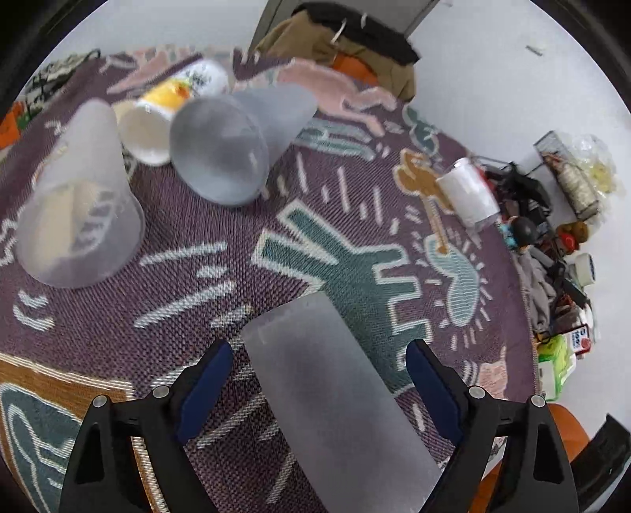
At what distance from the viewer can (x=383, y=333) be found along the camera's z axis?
191 millimetres

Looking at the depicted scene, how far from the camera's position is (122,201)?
0.291 feet

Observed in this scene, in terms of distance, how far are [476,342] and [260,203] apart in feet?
0.925

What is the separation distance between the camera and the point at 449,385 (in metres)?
0.073

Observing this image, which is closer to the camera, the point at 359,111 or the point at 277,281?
the point at 277,281

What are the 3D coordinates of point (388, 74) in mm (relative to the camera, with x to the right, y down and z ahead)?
(264, -743, 647)

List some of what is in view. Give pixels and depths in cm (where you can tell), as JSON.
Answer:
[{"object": "printed paper cup", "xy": [166, 115], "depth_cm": 11.8}, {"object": "frosted translucent cup", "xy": [335, 399]}, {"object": "patterned cloth", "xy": [197, 316], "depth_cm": 14.0}, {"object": "white-wrapped cup", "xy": [467, 191], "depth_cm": 28.1}, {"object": "upside-down frosted cup", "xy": [79, 209]}]

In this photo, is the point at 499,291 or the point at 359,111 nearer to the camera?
the point at 499,291

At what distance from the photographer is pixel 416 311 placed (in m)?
0.215

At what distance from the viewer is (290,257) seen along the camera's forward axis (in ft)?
0.600

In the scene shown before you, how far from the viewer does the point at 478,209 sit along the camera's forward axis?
0.282m

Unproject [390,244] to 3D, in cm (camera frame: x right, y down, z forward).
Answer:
(7.3, -2.9, 23.4)

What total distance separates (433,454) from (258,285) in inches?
8.78

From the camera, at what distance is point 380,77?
669 millimetres

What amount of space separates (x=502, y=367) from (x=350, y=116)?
431 millimetres

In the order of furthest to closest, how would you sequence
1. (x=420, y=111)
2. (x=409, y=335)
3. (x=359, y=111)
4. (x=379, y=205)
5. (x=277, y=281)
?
(x=420, y=111)
(x=359, y=111)
(x=379, y=205)
(x=409, y=335)
(x=277, y=281)

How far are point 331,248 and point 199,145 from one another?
0.437 ft

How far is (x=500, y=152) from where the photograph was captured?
2.165ft
